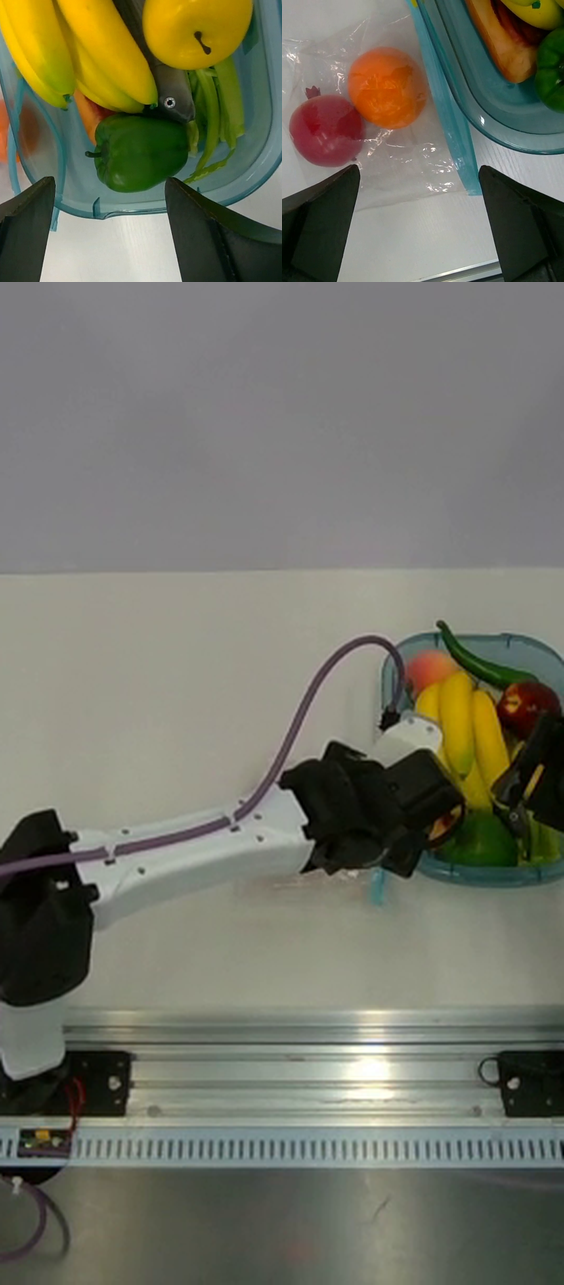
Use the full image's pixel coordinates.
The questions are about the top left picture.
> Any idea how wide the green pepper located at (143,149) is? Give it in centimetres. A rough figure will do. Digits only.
9
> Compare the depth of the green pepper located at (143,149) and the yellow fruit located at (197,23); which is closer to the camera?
yellow fruit
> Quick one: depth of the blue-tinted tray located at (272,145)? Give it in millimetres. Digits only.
193
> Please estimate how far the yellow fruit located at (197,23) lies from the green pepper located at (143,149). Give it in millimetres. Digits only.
106
